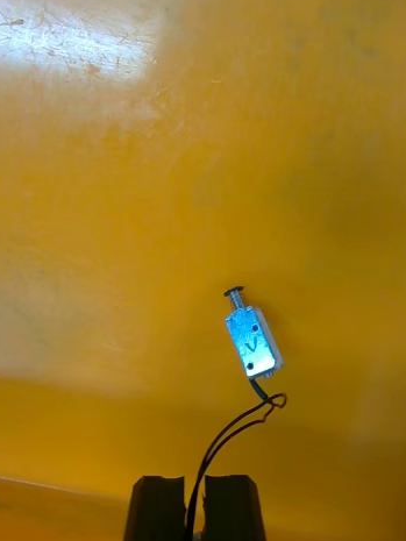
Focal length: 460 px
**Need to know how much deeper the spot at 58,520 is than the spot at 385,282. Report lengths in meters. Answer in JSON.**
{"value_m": 0.027}

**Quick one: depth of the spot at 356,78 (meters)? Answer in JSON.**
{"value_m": 0.129}

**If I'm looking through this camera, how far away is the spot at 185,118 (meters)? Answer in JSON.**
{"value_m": 0.134}

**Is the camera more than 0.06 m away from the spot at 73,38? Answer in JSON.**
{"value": true}

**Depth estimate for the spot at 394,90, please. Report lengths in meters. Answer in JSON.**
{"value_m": 0.130}

